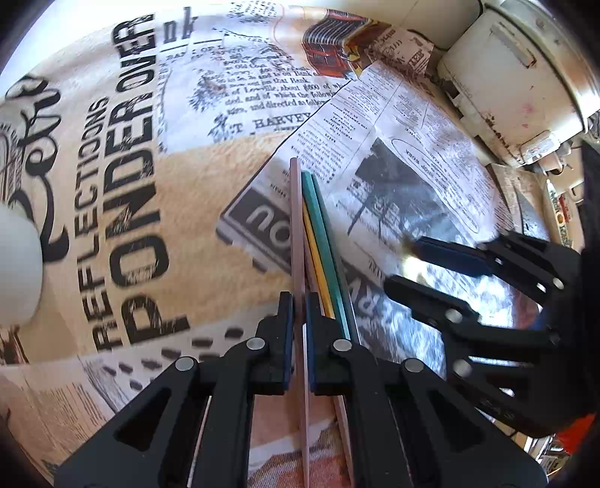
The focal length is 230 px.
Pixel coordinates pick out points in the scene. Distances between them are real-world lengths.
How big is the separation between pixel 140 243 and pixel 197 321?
0.06 m

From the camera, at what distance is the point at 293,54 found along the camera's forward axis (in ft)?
0.62

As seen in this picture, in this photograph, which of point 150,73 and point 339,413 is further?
point 150,73

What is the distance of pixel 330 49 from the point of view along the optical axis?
0.695 feet

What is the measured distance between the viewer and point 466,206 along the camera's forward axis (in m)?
0.20

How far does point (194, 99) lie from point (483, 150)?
381 mm

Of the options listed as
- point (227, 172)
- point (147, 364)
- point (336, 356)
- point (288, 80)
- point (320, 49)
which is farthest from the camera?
point (320, 49)

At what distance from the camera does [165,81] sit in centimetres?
14.2

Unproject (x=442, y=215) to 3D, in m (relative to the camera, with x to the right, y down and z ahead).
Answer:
(0.130, -0.024, 0.181)

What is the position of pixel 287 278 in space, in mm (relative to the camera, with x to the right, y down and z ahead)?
(-8, 21, 132)

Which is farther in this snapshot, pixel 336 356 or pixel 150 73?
pixel 150 73

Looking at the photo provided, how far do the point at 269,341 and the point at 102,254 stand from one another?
0.380 feet

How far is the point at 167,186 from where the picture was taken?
124mm

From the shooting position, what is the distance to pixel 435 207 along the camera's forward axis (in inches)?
7.10

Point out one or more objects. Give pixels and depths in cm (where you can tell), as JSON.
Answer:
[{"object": "white appliance", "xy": [513, 75]}, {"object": "sticks", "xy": [312, 240], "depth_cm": 13.4}, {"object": "cloth", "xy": [123, 188], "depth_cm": 11.5}]

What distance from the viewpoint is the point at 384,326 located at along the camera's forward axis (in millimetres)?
138

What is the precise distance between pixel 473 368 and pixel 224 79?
0.26m

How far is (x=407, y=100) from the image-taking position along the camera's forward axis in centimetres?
22.1
